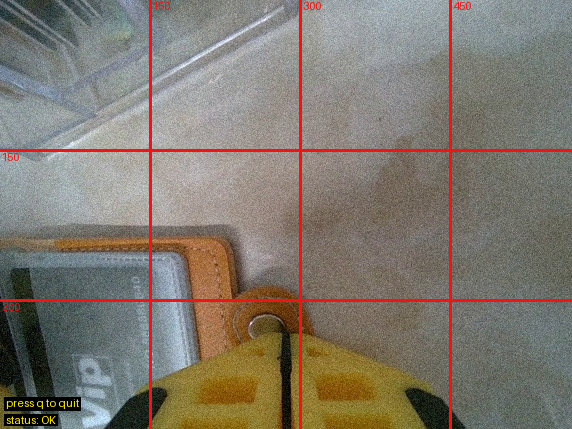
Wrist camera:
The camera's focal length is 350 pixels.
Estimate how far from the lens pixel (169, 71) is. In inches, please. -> Maybe 3.6 inches.
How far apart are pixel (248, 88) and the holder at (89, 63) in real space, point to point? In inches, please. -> The distance is about 2.0 inches.
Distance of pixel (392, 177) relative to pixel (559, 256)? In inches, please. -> Close to 1.5 inches.
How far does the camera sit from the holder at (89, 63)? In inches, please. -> 3.9 inches or so.
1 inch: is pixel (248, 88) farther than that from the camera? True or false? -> true
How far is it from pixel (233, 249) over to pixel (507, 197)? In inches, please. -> ~2.6 inches
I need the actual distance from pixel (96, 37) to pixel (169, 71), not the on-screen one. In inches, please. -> They're about 1.0 inches apart.
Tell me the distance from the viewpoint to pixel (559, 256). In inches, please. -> 2.8 inches from the camera.
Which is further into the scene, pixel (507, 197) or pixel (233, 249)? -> My answer is pixel (233, 249).
